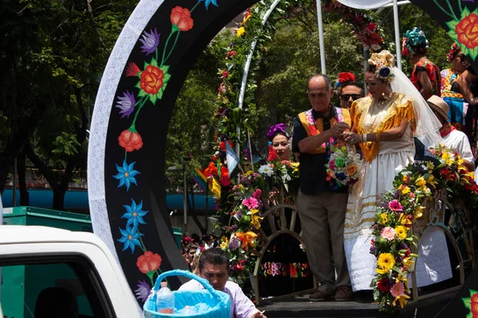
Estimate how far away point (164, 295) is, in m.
3.842
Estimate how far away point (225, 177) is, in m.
7.023
